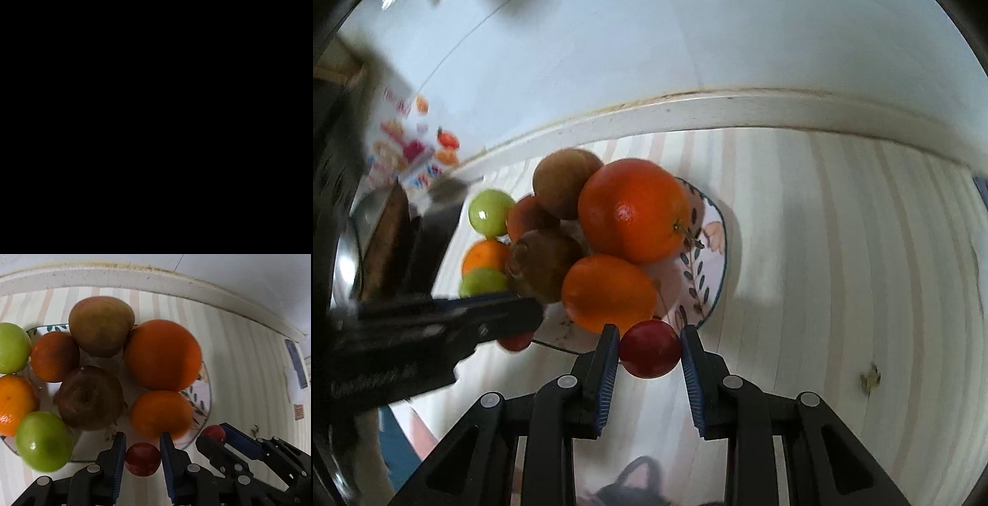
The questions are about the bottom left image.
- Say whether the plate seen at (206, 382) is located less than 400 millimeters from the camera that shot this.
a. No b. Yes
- b
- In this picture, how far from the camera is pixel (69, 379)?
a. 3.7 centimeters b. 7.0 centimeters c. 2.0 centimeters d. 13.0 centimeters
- d
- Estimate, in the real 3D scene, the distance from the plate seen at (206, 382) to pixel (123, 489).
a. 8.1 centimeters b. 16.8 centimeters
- b
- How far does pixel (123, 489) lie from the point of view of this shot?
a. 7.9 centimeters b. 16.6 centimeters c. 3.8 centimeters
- b
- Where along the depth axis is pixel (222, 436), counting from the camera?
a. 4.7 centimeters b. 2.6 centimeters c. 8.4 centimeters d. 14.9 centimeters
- d
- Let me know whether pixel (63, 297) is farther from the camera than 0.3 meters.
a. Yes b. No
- b
